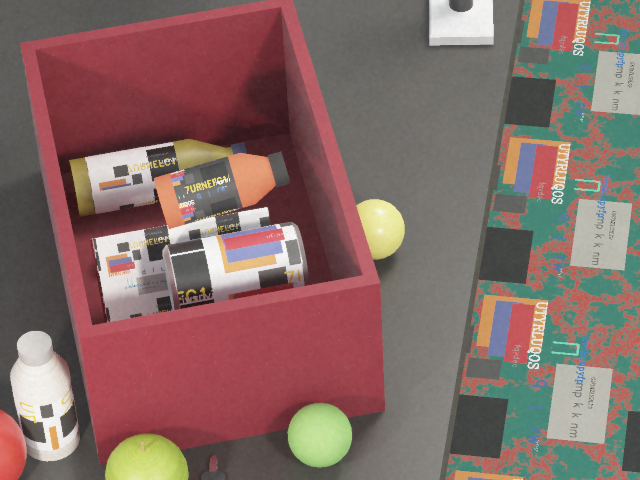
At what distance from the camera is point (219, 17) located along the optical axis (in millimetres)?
2585

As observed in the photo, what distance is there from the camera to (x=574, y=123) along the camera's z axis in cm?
389.0

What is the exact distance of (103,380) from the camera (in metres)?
2.358

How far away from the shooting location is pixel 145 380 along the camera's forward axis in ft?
7.774

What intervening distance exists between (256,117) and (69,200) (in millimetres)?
200

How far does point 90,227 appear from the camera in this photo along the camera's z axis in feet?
8.645

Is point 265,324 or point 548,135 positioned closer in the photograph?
point 265,324

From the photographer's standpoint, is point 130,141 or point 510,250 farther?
point 510,250

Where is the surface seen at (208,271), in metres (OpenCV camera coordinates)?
(-0.098, 0.028, 2.411)

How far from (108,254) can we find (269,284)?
0.155 m

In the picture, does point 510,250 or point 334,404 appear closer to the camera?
point 334,404

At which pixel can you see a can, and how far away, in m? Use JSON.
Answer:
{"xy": [235, 265], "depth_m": 2.414}

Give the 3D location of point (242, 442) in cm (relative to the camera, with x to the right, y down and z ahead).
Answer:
(-6.9, 18.1, 244.8)

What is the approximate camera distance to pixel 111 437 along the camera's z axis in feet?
7.920

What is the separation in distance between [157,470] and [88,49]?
0.446m

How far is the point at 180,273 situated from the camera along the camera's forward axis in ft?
7.904

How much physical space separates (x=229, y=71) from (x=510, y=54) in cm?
31.7

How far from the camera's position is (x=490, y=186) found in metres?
2.657
